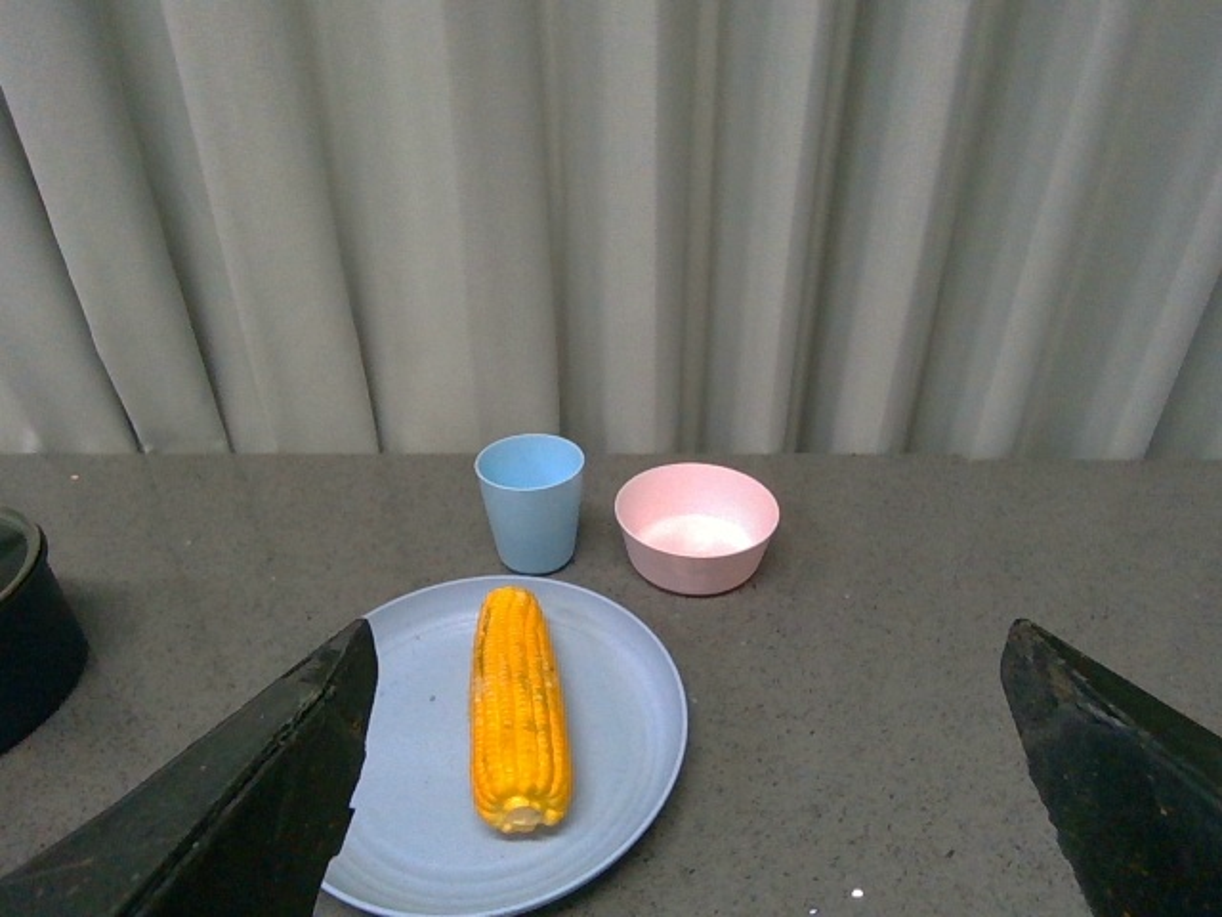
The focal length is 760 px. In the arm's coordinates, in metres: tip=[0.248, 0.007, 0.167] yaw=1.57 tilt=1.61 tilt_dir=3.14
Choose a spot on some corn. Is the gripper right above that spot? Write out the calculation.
Corn: at (520, 709)
Going straight down, the gripper lands: below the picture
Offset right in the picture ≈ -0.061 m
Offset up in the picture ≈ 0.207 m
Picture right, in the arm's axes = (cos(yaw), sin(yaw)) = (cos(1.57), sin(1.57)) = (0.001, 1.000)
Picture up, in the arm's axes = (-sin(yaw), cos(yaw)) = (-1.000, 0.001)
Move = offset right × picture right + offset up × picture up = -0.061 × (0.001, 1.000) + 0.207 × (-1.000, 0.001) = (-0.207, -0.061) m
Target = tip + move = (0.248, 0.007) + (-0.207, -0.061) = (0.041, -0.054) m
Distance to move = √((-0.207)² + (-0.061)²) = 0.216 m
Lined up (within 0.02 m)? 0.216 ≥ 0.02, so no
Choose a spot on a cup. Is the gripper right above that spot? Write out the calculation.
Cup: at (529, 501)
Going straight down, the gripper lands: below the picture
Offset right in the picture ≈ -0.069 m
Offset up in the picture ≈ 0.370 m
Picture right, in the arm's axes = (cos(yaw), sin(yaw)) = (cos(1.57), sin(1.57)) = (0.001, 1.000)
Picture up, in the arm's axes = (-sin(yaw), cos(yaw)) = (-1.000, 0.001)
Move = offset right × picture right + offset up × picture up = -0.069 × (0.001, 1.000) + 0.370 × (-1.000, 0.001) = (-0.370, -0.069) m
Target = tip + move = (0.248, 0.007) + (-0.370, -0.069) = (-0.122, -0.062) m
Distance to move = √((-0.370)² + (-0.069)²) = 0.376 m
Lined up (within 0.02 m)? 0.376 ≥ 0.02, so no
